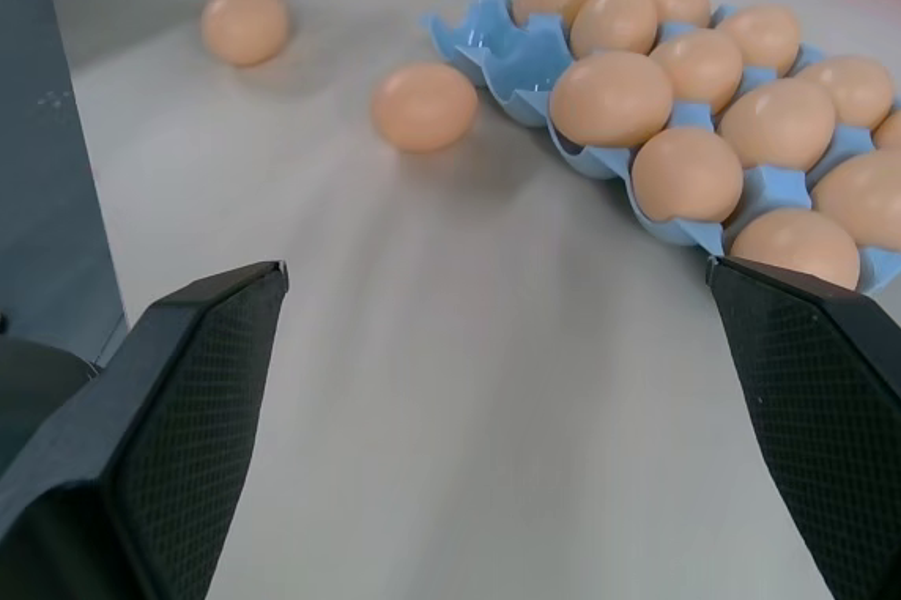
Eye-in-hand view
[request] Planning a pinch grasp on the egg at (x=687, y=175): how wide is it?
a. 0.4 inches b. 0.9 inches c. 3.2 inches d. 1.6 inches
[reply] d
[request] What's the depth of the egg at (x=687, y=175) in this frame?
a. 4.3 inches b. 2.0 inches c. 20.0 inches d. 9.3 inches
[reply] d
